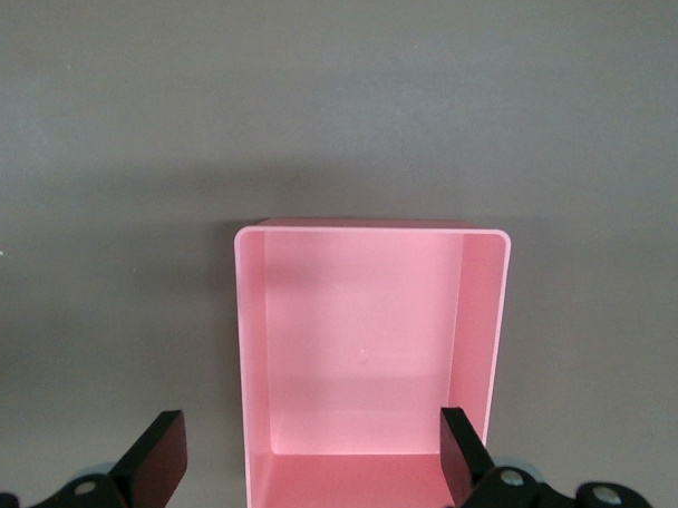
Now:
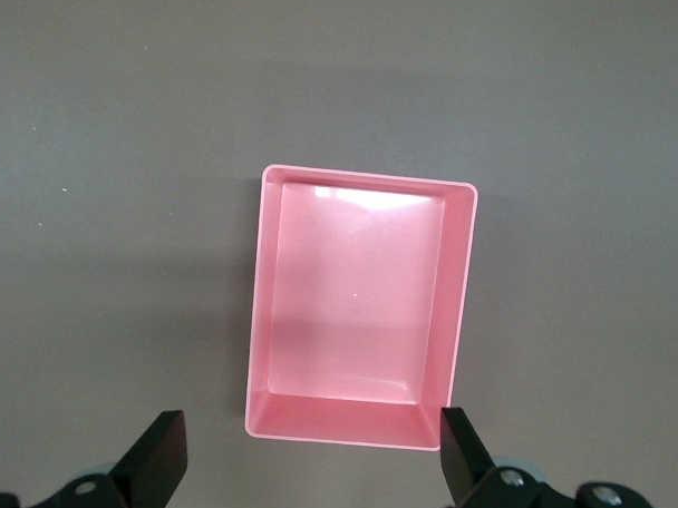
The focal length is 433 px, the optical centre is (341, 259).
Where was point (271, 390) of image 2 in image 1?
[275, 452]
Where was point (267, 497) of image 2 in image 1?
out of view
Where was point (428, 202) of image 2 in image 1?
[444, 232]
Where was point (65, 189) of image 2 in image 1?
[1, 254]
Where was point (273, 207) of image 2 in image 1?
[254, 264]
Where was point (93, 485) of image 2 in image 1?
on the gripper
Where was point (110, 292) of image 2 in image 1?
[79, 364]
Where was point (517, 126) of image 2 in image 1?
[553, 128]
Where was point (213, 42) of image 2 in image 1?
[153, 53]
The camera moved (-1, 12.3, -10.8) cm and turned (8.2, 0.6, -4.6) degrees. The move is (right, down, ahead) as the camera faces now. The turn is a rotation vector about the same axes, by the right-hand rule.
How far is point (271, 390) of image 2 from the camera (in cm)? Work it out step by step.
In image 1: (275, 452)
Lens distortion: small
Without the rotation = (275, 452) rotated by (-8.2, -0.6, 4.6) degrees = (246, 525)
Parallax in y = 525 - 390 = 135 px
Pixels from centre = 525 - 259 = 266 px
Depth = (focal length * move down - pixels from centre * move ahead) / parallax = (433 * 12.3 - 266 * (-10.8)) / 135 = (5325.9 - (-2872.8)) / 135 = 8198.7 / 135 = 60.7 cm
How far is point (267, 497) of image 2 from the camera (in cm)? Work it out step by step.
In image 1: out of view, so can't triangulate
Estimated depth ~ 62.7 cm
